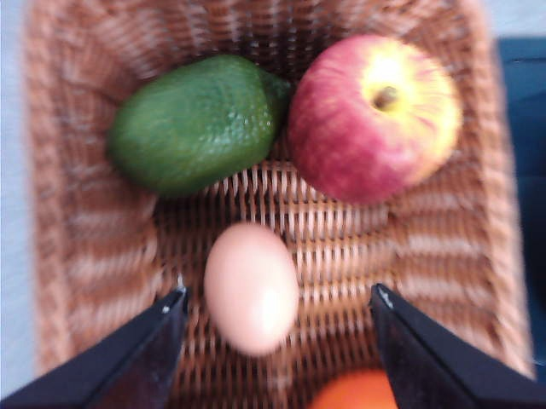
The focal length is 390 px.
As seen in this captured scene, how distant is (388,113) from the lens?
14.7 cm

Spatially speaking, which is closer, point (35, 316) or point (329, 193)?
point (35, 316)

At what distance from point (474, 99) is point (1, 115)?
23.7 centimetres

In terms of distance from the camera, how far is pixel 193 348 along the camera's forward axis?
0.661 ft

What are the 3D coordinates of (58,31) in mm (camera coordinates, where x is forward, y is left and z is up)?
(154, 90, 69)

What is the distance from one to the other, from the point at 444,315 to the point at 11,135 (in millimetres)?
243

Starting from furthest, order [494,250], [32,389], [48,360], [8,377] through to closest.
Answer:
1. [8,377]
2. [494,250]
3. [48,360]
4. [32,389]

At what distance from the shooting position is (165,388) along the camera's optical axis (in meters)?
0.105

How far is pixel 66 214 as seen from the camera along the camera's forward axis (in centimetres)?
15.2

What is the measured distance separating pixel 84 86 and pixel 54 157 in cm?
3.8

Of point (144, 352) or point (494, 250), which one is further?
point (494, 250)

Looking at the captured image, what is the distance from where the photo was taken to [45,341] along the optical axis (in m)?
0.143

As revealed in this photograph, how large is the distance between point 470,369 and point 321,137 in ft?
0.314

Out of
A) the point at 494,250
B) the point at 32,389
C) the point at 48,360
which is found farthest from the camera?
the point at 494,250

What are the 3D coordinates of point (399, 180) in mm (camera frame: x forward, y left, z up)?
(154, -46, 9)

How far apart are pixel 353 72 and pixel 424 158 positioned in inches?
1.70

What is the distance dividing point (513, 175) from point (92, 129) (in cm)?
23.1

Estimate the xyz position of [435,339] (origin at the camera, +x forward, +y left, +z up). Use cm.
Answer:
(9.1, -3.5, -3.2)

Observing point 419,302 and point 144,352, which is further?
point 419,302

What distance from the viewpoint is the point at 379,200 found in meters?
0.169

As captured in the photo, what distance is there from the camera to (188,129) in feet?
0.500

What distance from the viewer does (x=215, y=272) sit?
0.567 feet

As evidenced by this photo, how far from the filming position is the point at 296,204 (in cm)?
21.2
